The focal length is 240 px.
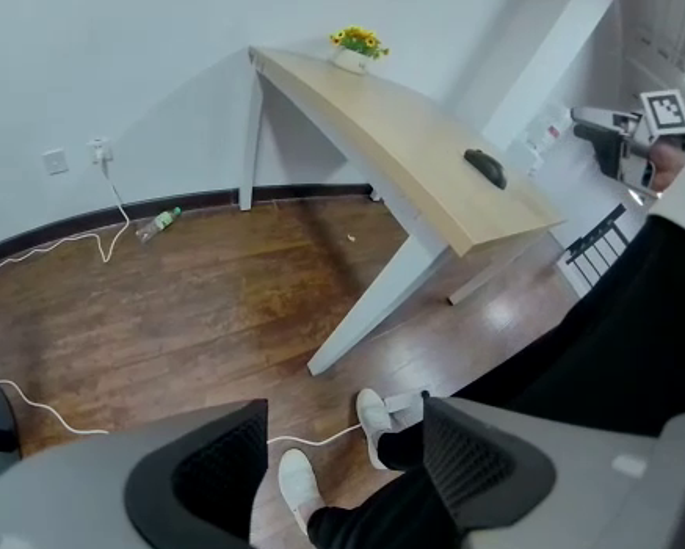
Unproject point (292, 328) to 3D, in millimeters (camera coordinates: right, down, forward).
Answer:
(-192, 205, 876)

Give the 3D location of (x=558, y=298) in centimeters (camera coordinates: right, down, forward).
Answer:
(227.6, 22.1, 195.0)

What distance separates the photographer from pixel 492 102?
1162mm

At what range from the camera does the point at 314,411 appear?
2.368 ft

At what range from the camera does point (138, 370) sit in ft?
1.955

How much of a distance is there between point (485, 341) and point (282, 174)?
1.442 meters

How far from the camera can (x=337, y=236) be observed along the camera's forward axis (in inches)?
49.90

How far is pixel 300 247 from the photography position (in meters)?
1.132

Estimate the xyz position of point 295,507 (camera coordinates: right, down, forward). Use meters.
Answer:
(-0.135, 0.634, 0.471)

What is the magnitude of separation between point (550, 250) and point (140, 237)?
428.5 centimetres

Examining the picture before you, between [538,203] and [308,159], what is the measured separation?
40.63 inches

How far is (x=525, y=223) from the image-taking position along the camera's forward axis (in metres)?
0.345

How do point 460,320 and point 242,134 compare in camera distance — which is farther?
point 460,320

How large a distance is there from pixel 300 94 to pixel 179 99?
585 mm

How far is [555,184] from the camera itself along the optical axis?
2284mm

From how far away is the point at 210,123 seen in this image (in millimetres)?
785

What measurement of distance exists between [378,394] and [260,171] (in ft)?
3.713

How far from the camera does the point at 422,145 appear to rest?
1.211ft

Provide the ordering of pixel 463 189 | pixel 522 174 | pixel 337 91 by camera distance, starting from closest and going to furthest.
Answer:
pixel 463 189 → pixel 337 91 → pixel 522 174

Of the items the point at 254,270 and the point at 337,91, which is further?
the point at 254,270

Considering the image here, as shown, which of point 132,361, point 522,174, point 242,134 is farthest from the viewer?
point 242,134

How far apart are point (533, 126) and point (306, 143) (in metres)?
1.854

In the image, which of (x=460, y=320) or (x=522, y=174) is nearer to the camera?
(x=522, y=174)
